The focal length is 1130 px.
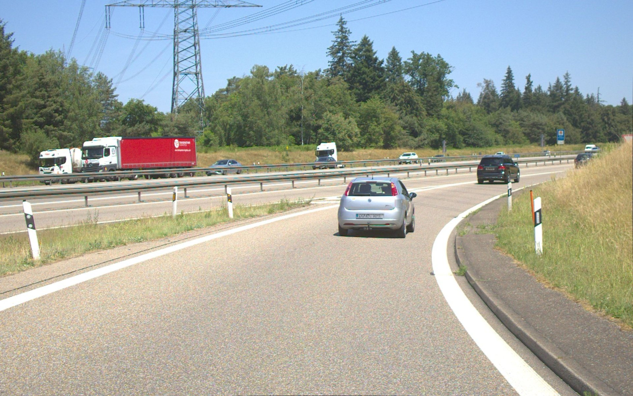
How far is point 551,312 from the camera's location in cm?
1282

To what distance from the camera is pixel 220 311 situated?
1319 cm

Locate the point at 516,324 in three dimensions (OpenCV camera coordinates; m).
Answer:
(2.18, 1.39, 12.18)

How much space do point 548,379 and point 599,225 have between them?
1536cm

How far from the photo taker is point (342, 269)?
19389 millimetres

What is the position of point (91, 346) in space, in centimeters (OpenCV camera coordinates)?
(-202, 137, 1026)

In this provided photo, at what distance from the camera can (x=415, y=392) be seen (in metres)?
8.56

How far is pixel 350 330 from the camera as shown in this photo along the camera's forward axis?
1190 centimetres

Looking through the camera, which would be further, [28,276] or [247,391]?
[28,276]

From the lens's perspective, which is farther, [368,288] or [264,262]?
[264,262]

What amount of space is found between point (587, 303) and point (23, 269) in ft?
29.5

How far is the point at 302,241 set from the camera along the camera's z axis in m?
26.4

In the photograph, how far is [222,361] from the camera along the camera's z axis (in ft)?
31.8

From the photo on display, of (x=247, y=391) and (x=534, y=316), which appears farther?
(x=534, y=316)

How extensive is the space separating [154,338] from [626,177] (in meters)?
26.4

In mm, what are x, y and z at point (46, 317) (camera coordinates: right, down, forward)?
(-2900, 1330, 12214)

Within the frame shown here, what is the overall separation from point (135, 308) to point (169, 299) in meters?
0.97

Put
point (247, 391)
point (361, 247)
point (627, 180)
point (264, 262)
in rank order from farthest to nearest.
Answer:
point (627, 180) → point (361, 247) → point (264, 262) → point (247, 391)

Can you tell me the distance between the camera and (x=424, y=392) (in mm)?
8539

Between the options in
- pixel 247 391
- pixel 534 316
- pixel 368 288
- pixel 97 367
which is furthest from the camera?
pixel 368 288

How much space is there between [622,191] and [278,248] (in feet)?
40.4

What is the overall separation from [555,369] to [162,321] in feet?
14.7

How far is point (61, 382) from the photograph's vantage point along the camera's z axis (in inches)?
333
